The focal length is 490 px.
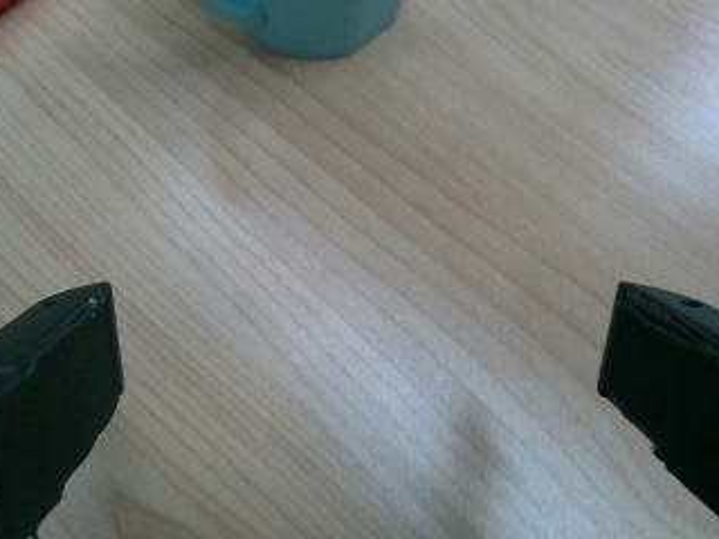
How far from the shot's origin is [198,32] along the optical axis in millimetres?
194

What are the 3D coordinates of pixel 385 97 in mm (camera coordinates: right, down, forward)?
(9, -65, 186)

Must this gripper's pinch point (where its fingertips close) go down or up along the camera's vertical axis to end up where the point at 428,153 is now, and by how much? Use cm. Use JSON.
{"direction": "up", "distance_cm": 4.7}

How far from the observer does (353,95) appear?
0.607 ft

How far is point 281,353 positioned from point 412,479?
0.157 ft

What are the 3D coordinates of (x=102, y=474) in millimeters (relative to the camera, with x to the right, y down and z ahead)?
(-66, 53, 119)

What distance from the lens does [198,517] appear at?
118 mm

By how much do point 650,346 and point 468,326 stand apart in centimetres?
7.1

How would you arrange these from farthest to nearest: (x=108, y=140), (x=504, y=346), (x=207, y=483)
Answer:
(x=108, y=140) → (x=504, y=346) → (x=207, y=483)

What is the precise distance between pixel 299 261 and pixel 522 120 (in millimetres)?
101

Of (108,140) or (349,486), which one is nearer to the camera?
(349,486)

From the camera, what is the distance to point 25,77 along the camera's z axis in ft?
0.579

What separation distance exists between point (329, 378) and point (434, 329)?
0.113 feet

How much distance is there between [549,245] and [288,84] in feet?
0.363

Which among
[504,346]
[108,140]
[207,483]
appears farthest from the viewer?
[108,140]

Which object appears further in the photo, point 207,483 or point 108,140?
point 108,140

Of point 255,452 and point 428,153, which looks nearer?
point 255,452

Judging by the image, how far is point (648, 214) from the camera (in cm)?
17.1

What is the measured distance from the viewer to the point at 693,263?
0.537 feet

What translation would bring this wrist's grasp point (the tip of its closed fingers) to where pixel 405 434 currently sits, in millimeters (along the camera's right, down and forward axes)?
(13, 38, 19)

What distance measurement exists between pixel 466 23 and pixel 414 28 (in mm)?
22

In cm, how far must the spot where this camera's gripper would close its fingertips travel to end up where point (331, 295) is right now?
3.6

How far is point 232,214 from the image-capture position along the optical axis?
157mm

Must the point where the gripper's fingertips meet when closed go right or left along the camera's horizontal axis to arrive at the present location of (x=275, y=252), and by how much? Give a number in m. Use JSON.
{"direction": "left", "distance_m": 0.025}

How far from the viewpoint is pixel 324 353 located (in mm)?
139

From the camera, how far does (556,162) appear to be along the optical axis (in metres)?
0.178

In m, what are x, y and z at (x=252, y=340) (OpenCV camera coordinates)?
(-0.031, 0.020, 0.139)
